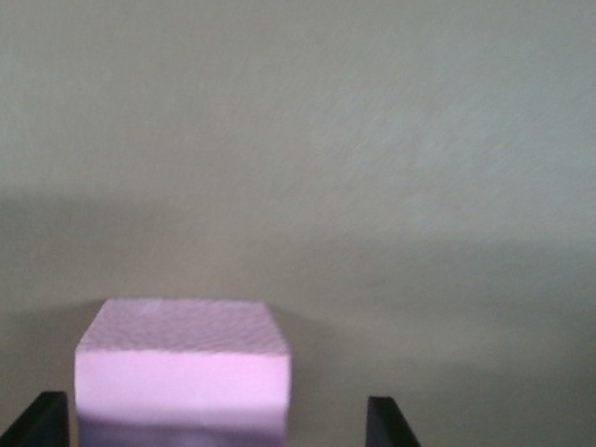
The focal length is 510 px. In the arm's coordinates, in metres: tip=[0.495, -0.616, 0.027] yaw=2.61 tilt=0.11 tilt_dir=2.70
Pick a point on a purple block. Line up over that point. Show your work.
Purple block: at (183, 379)
Going straight down, the gripper lands at: (218, 423)
Gap right in the picture ≈ -0.010 m
Gap up in the picture ≈ 0.025 m
Picture right, in the arm's axes = (cos(yaw), sin(yaw)) = (cos(2.61), sin(2.61)) = (-0.862, 0.507)
Picture up, in the arm's axes = (-sin(yaw), cos(yaw)) = (-0.507, -0.862)
Move = gap right × picture right + gap up × picture up = -0.010 × (-0.862, 0.507) + 0.025 × (-0.507, -0.862) = (-0.004, -0.027) m
New position = tip + move = (0.495, -0.616) + (-0.004, -0.027) = (0.491, -0.643) m
Distance to move = √((-0.004)² + (-0.027)²) = 0.027 m
Lined up already (within 0.02 m)? 0.027 ≥ 0.02, so no
